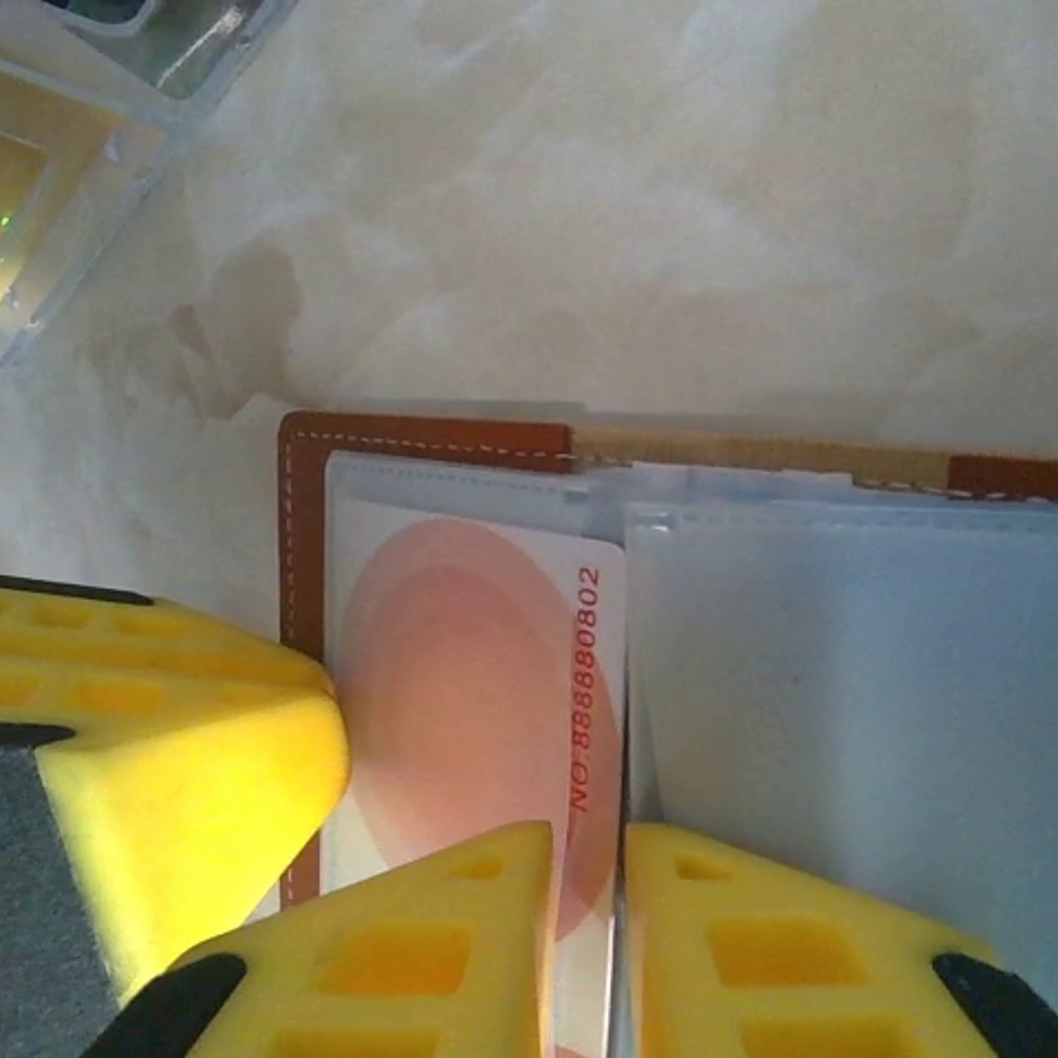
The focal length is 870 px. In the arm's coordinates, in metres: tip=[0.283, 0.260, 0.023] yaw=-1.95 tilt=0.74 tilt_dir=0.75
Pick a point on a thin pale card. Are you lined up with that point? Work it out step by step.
Thin pale card: pixel (477, 633)
Going straight down, the gripper lands at: (607, 856)
Error right in the image ≈ -0.024 m
Error up in the image ≈ 0.020 m
Image right, in the arm's axes = (cos(yaw), sin(yaw)) = (cos(-1.95), sin(-1.95)) = (-0.370, -0.929)
Image up, in the arm's axes = (-sin(yaw), cos(yaw)) = (0.929, -0.370)
Move = error right × image right + error up × image up = -0.024 × (-0.370, -0.929) + 0.020 × (0.929, -0.370) = (0.027, 0.015) m
New position = tip + move = (0.283, 0.260) + (0.027, 0.015) = (0.310, 0.275) m
Distance to move = √(0.027² + 0.015²) = 0.031 m
Lined up (within 0.02 m)? 0.031 ≥ 0.02, so no
